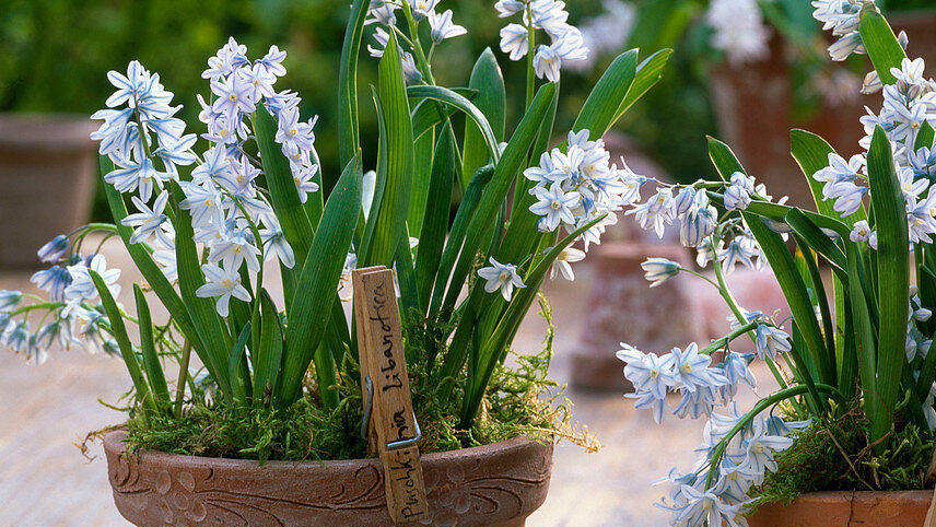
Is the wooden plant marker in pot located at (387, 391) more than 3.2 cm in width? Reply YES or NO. NO
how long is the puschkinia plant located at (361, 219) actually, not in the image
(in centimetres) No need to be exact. 24
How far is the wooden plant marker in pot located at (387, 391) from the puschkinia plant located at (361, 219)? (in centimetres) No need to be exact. 7
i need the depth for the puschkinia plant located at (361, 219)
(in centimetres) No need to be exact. 74
